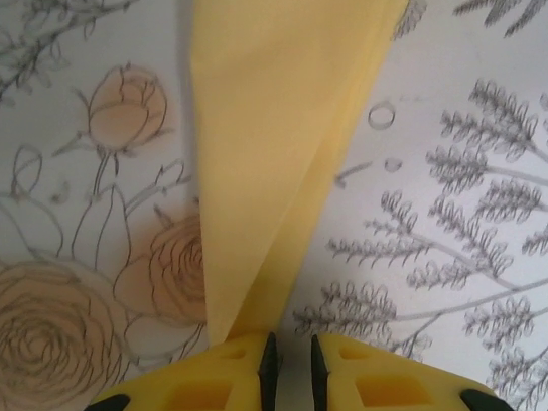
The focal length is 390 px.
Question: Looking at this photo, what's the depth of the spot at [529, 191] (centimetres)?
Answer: 9.6 cm

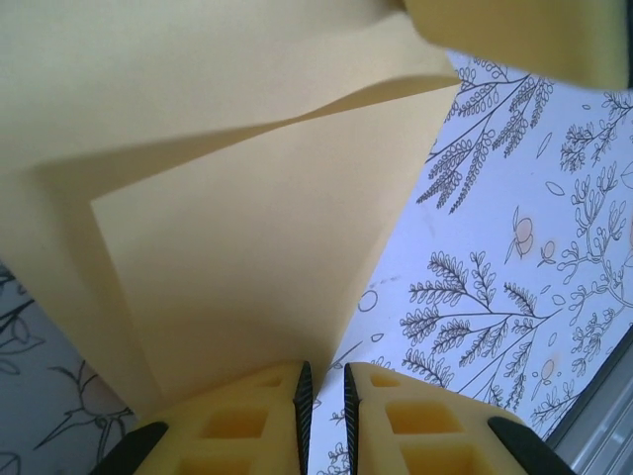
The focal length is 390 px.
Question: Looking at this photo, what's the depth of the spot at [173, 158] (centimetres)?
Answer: 7.4 cm

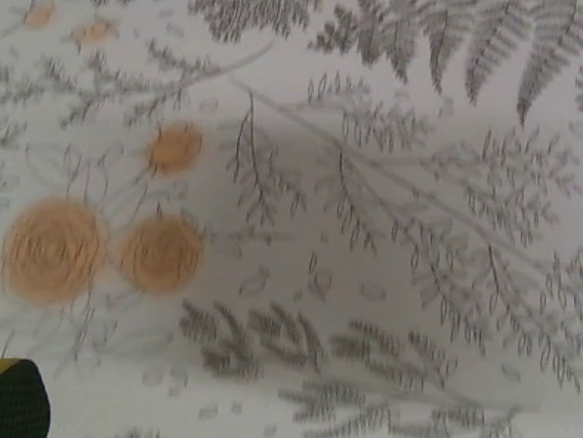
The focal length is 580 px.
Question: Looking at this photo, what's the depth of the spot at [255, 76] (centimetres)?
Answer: 21.8 cm

